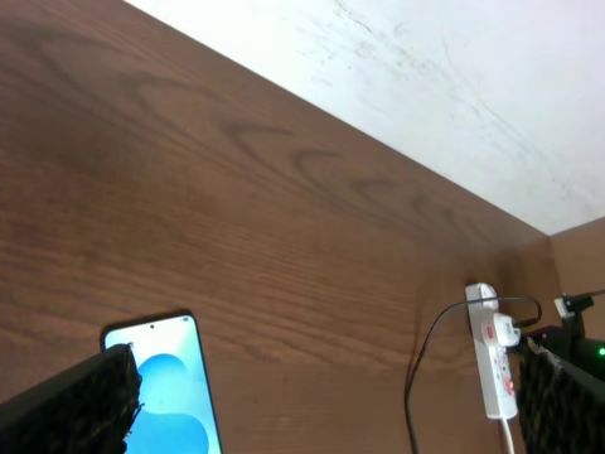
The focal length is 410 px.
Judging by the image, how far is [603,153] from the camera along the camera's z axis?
2.242 ft

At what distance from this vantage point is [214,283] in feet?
1.304

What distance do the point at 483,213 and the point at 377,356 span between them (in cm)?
46.0

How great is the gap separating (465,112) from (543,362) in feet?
1.905

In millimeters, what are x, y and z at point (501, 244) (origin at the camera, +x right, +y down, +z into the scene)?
(411, 35, 814)

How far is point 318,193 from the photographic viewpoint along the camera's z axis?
52.8 cm

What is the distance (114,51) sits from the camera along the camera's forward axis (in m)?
0.415

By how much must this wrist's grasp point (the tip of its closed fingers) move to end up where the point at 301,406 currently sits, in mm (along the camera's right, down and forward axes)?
(-7, 146, 314)

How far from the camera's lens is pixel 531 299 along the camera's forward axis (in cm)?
78.3

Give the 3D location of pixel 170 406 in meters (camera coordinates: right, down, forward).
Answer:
(-0.102, 0.140, 0.327)

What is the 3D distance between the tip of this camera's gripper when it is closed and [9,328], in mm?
289

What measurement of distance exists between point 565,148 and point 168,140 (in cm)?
64.4

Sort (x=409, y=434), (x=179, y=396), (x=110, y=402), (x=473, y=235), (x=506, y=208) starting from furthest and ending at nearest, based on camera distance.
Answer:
1. (x=506, y=208)
2. (x=473, y=235)
3. (x=409, y=434)
4. (x=179, y=396)
5. (x=110, y=402)

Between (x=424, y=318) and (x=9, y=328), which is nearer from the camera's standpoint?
(x=9, y=328)

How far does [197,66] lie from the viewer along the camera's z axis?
1.556ft

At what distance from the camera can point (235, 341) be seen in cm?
39.0

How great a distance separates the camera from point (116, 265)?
35.0 cm

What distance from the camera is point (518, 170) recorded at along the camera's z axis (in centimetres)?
74.0

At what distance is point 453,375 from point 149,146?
0.495 metres

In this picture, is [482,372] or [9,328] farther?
[482,372]

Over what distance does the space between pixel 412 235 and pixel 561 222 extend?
551 mm

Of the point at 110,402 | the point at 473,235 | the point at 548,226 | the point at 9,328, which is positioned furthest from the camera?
the point at 548,226

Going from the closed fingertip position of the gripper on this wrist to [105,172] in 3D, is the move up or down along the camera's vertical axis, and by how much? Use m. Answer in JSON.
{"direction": "up", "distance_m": 0.082}

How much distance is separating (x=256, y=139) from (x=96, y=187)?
0.631 ft

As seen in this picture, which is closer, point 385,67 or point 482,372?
point 385,67

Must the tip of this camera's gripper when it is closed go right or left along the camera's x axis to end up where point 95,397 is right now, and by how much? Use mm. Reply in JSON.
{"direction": "left", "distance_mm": 48}

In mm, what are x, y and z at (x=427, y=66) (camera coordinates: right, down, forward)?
(163, -208, 517)
